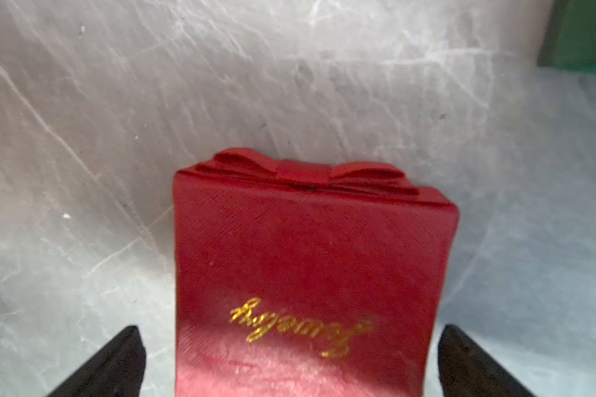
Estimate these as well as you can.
> Please estimate how far the red jewelry box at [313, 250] lies ahead of the gripper tips along its pointing axis. Report lengths in mm. Just the number.
9
> what in-plane offset gets the end effector aligned with the red jewelry box in the wrist cam view
Report lengths in mm.
right: 6 / up: 26
